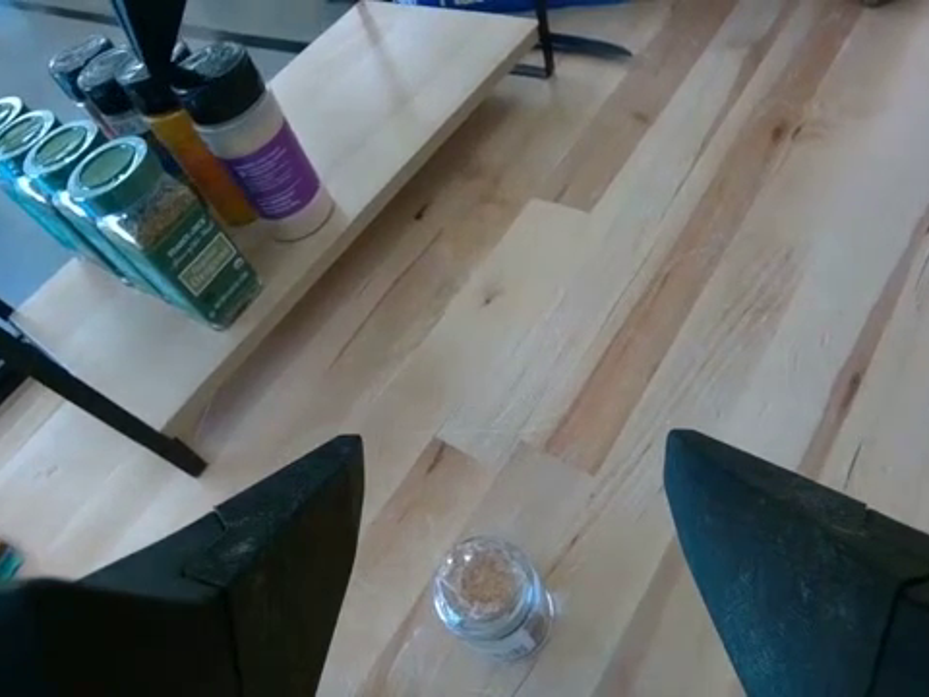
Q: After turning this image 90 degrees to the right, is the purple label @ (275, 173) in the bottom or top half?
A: Top
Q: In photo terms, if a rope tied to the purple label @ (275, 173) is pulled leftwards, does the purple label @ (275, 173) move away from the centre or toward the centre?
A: Away from the centre
